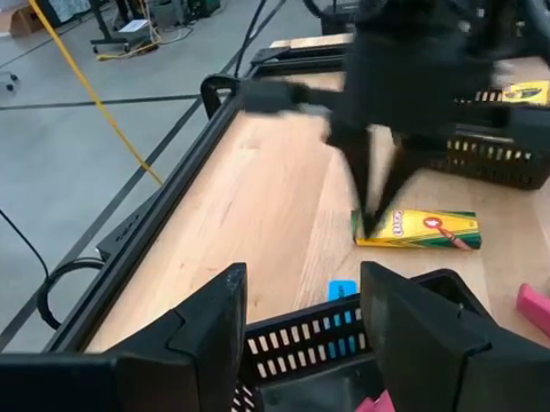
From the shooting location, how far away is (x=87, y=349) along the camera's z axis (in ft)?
0.99

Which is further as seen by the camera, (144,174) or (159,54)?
(159,54)

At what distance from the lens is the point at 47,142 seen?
2.88 m

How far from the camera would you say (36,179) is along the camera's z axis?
246.1cm

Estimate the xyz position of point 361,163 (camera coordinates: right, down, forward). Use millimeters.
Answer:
(53, -26, 228)

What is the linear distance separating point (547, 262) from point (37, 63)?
5965 millimetres

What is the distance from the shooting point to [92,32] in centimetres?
527.9

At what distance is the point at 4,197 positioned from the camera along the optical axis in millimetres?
2354

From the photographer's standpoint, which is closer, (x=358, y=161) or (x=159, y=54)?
(x=358, y=161)

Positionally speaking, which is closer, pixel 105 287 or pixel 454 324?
pixel 454 324

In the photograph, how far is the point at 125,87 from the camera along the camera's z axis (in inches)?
137.75

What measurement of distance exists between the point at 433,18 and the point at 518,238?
0.694ft

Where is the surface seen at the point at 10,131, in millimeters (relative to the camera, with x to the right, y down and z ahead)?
(-2327, -661, 3192)

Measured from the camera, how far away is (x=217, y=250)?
36.1cm

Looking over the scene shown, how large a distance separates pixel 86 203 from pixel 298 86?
7.235 ft

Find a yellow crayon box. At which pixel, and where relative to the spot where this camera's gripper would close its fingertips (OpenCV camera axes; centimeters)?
(421, 229), offset (11.6, 0.0, 20.8)

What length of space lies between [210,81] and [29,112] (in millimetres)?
3678

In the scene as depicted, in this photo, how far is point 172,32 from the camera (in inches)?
185.17
